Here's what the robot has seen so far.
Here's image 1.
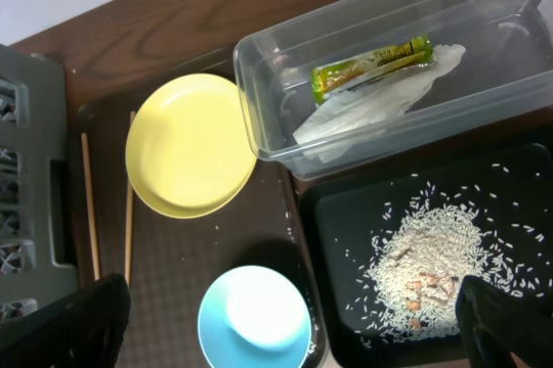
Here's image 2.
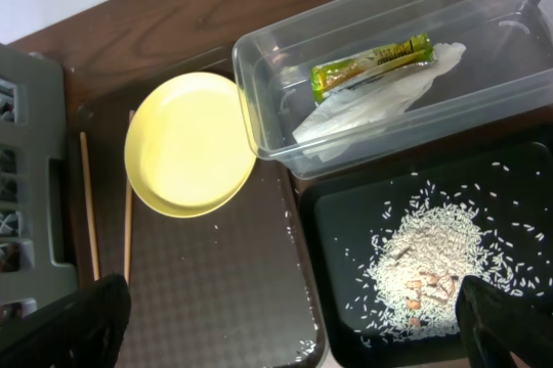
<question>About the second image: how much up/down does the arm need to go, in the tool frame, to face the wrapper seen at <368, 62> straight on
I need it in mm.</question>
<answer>Up 40 mm</answer>
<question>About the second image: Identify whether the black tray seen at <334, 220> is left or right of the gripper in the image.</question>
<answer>Right</answer>
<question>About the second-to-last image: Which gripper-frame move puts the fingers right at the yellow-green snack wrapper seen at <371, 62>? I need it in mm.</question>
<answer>Right 88 mm, up 40 mm, forward 316 mm</answer>
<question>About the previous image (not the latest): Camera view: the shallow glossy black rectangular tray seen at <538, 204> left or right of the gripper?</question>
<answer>Right</answer>
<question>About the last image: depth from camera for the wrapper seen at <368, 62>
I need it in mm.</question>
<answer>365 mm</answer>
